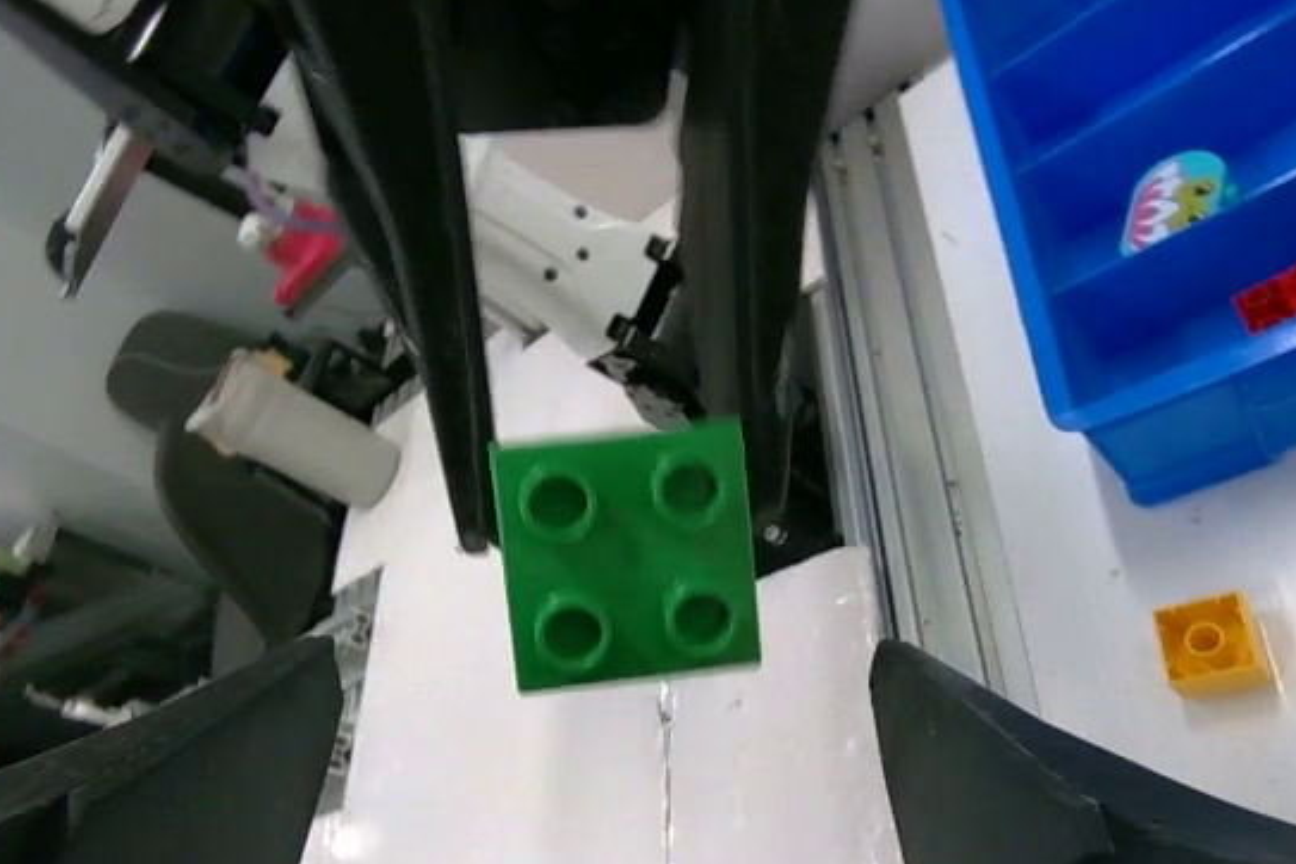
Suppose a toss meant for the small green plastic brick located at (626, 528) hit the yellow brick located at (1208, 636) instead. Did it go wide to the right or left of the target, as seen by the camera?
Answer: Right
To put the small green plastic brick located at (626, 528) on the opposite side of the yellow brick located at (1208, 636) in the camera's view, should it be moved right or left?
Answer: Right
If a depth image from this camera shows near things brighter, would the small green plastic brick located at (626, 528) appear darker than the yellow brick located at (1208, 636)?
Answer: No
If I flick the bright-blue divided plastic tray located at (1099, 75) sideways toward whichever left-or-right border of the image is farthest, does it go right or left?
Answer: Left
